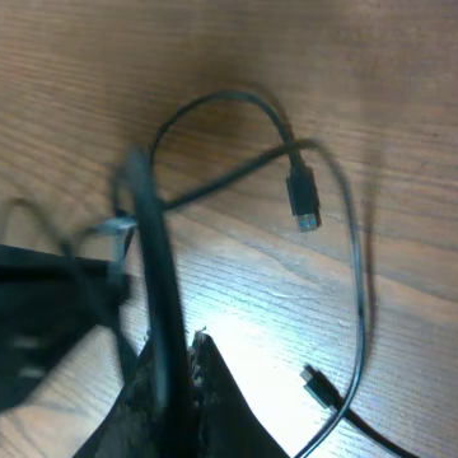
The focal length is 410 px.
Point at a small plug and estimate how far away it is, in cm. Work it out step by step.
Location: (302, 191)
Edges: (297, 167), (310, 231)
Apparent size = √((310 - 297)² + (231 - 167)²) = 65 px
Actual size ≈ 4.5 cm
Depth = focal length · actual size / apparent size = 410 · 4.5 / 65 = 28.4 cm
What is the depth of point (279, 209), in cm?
29.3
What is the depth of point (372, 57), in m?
0.262
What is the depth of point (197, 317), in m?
0.326
